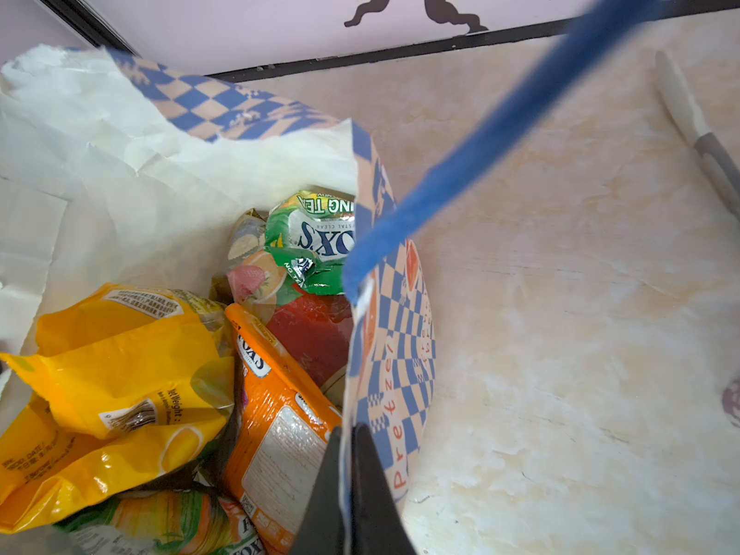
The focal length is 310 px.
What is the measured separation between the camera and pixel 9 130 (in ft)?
0.468

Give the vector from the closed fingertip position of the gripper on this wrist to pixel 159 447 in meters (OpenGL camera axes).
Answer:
(-0.108, -0.038, -0.066)

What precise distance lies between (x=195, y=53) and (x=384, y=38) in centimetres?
36.1

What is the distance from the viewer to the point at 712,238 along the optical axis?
0.271 m

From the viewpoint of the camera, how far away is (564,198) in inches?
12.37

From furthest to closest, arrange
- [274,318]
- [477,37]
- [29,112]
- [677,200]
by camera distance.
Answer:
[477,37], [677,200], [274,318], [29,112]

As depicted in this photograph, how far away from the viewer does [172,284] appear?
242 mm

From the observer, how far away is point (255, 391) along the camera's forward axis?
19.3cm

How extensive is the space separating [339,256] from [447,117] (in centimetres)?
25.7

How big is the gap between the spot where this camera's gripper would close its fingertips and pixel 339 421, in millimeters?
88

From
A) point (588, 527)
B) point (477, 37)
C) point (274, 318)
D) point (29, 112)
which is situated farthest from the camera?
point (477, 37)

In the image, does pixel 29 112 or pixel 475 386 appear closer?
pixel 29 112

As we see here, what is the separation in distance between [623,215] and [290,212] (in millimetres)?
296

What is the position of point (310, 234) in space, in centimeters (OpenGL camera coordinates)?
(-4.4, 3.0, -22.0)

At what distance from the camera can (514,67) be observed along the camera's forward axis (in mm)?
365

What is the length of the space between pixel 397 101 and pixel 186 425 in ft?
1.323

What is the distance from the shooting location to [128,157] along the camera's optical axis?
0.589ft

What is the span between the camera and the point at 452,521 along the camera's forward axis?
27.9 centimetres

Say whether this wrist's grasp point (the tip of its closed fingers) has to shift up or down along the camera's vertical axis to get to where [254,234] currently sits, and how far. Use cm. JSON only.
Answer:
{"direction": "up", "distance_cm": 7.9}

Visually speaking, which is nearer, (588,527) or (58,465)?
(58,465)

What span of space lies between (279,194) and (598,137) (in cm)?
31.5

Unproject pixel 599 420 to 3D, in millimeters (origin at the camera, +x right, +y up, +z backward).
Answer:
(182, -106, -266)

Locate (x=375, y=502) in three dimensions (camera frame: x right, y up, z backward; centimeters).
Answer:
(0.1, -4.3, -6.6)

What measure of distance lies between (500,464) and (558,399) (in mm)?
72

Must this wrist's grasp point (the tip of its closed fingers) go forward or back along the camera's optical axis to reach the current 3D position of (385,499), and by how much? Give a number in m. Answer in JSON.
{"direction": "back", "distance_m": 0.029}

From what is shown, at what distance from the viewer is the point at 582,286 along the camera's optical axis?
0.292 m
